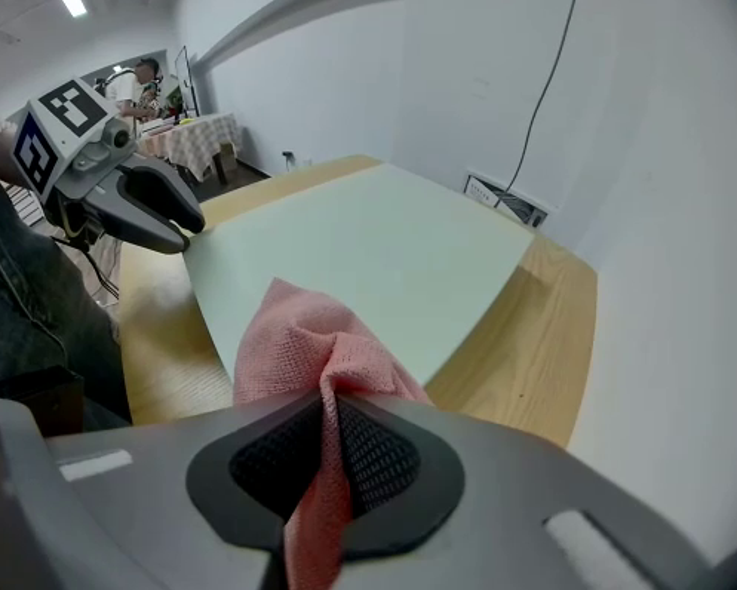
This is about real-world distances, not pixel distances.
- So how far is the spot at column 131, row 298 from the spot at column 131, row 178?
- 15.0 centimetres
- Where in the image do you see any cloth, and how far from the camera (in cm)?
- column 312, row 334, 11.6 centimetres
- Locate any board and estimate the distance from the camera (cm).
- column 362, row 255, 19.1 centimetres
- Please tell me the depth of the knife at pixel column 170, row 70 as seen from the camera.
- can't see any knife
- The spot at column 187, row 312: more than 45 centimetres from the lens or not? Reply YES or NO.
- NO
